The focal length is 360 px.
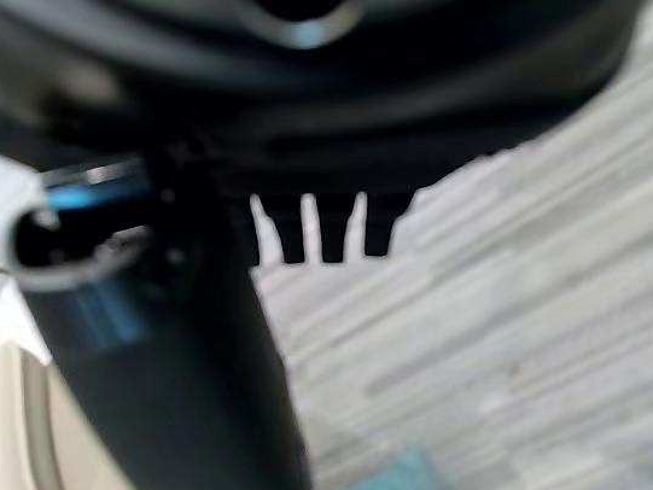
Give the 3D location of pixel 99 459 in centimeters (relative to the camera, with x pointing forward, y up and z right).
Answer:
(35.6, -21.5, -22.7)

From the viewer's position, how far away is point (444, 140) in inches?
2.49

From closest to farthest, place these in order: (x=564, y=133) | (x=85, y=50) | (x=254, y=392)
(x=85, y=50), (x=254, y=392), (x=564, y=133)

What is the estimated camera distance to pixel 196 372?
0.062 meters

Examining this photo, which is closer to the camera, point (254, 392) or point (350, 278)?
point (254, 392)

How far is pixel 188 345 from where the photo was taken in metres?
0.061

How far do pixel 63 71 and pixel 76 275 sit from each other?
0.028 m

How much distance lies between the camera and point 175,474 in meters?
0.066

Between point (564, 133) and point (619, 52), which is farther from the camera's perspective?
point (564, 133)

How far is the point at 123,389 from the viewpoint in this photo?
59 mm

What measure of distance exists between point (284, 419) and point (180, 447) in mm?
22

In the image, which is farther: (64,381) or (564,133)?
(564,133)

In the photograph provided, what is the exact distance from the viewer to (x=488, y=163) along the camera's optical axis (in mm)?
672

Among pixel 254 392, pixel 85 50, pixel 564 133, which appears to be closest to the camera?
pixel 85 50

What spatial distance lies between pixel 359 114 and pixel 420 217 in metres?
0.673

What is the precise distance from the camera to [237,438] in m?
0.068

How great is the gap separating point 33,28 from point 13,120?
16 mm

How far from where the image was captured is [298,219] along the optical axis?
0.428 feet

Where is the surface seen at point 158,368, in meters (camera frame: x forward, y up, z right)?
(0.059, -0.020, -0.028)

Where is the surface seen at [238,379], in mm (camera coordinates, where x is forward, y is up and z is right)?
(68, -25, -17)

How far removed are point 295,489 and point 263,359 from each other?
0.033 meters

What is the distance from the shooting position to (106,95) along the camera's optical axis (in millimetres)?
52
